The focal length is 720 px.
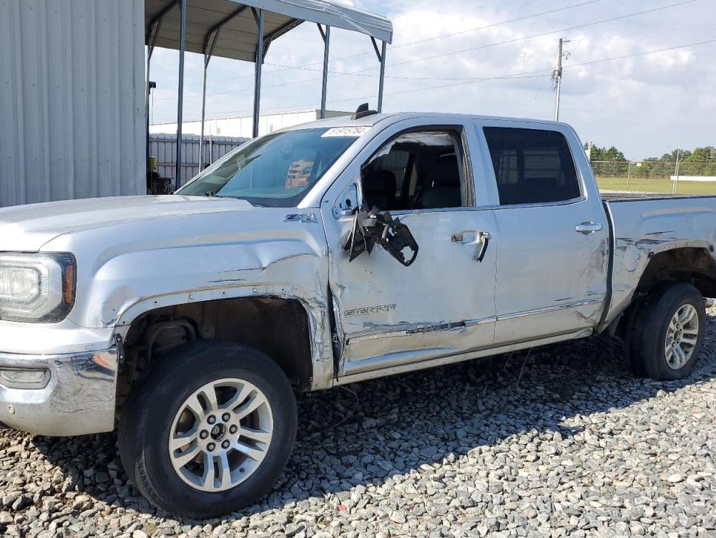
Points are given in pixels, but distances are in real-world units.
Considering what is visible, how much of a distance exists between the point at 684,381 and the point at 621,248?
1.40 meters

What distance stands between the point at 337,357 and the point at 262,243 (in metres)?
0.75

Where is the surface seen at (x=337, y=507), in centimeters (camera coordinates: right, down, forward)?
(-10, 118, 354)

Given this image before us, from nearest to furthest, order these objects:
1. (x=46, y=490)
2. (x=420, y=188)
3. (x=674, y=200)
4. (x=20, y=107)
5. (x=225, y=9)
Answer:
(x=46, y=490) → (x=420, y=188) → (x=674, y=200) → (x=20, y=107) → (x=225, y=9)

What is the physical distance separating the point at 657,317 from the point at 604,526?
8.22ft

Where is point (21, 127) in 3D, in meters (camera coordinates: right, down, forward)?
(-4.77, -1.99, 10.32)

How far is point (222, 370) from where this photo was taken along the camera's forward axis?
3284mm

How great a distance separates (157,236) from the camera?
323 centimetres

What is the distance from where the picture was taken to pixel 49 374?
2981 millimetres

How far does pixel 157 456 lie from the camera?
3.17 meters

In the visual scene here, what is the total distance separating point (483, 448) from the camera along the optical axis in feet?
14.1

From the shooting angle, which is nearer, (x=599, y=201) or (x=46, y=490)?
(x=46, y=490)

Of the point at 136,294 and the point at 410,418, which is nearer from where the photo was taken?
the point at 136,294

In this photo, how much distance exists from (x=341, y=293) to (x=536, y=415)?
1.92 meters

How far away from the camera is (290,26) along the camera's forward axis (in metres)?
15.7

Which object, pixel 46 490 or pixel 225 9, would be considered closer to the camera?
pixel 46 490

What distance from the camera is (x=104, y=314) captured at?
3.03 meters

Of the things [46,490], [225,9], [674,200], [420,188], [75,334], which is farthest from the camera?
[225,9]

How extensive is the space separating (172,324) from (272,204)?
86cm

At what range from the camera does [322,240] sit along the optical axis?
3699mm

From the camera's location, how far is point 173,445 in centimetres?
323

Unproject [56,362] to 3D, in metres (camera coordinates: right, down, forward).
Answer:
(-1.24, 0.38, 2.97)

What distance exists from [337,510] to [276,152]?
2.21 metres
